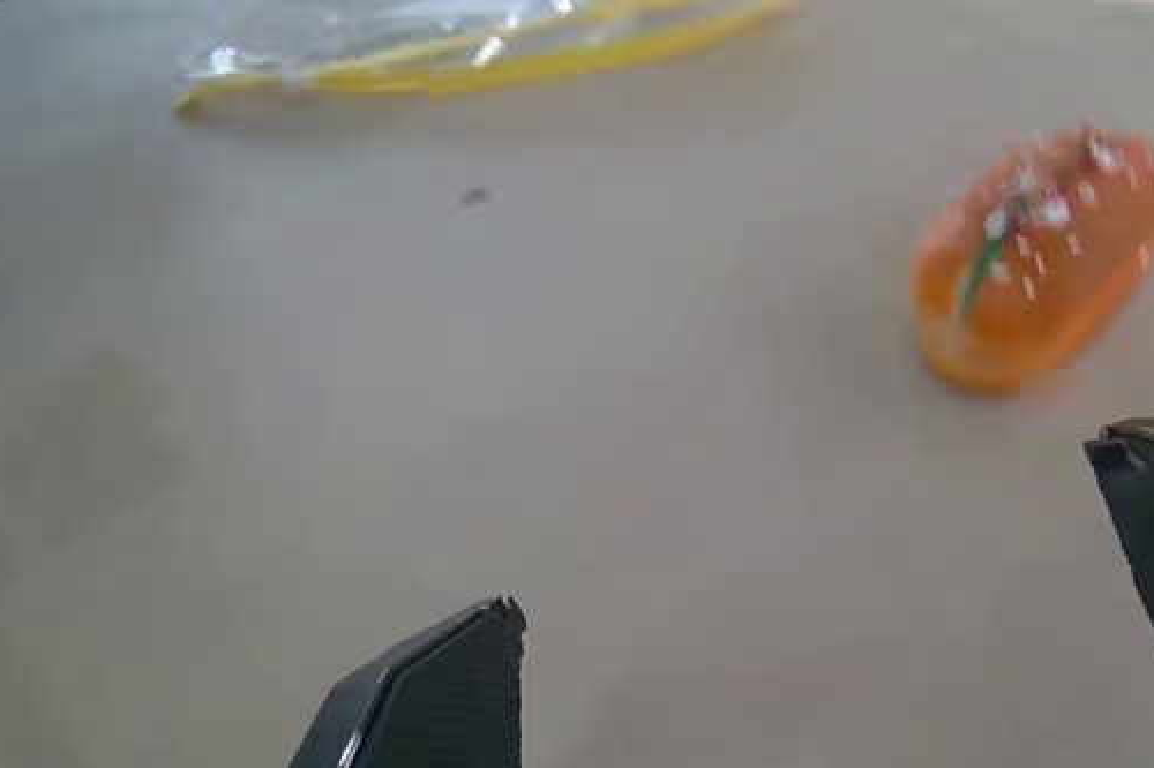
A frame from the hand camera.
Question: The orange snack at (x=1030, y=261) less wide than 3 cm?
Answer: No

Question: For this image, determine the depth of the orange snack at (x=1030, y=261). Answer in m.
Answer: 0.203 m

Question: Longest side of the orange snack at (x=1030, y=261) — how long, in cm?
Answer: 7.9 cm

